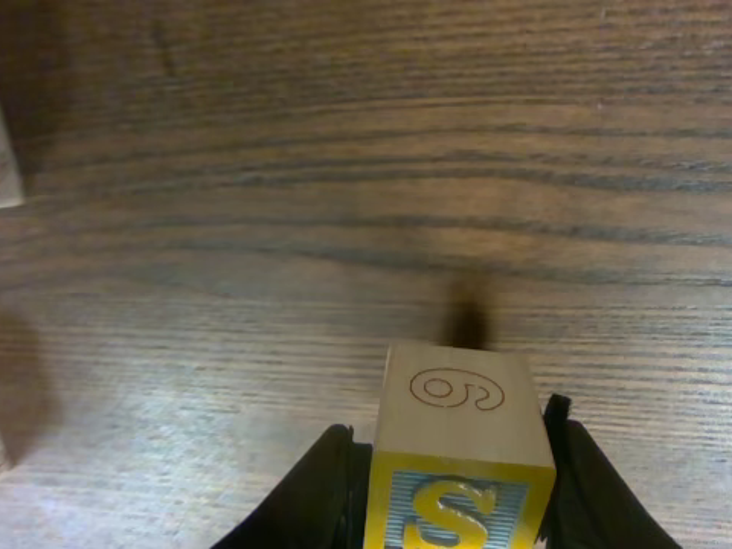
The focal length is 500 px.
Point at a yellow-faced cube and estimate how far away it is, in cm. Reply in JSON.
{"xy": [464, 458], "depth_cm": 7.8}
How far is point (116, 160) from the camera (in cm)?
12.3
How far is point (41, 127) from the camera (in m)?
0.124
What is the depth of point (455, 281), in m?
0.117
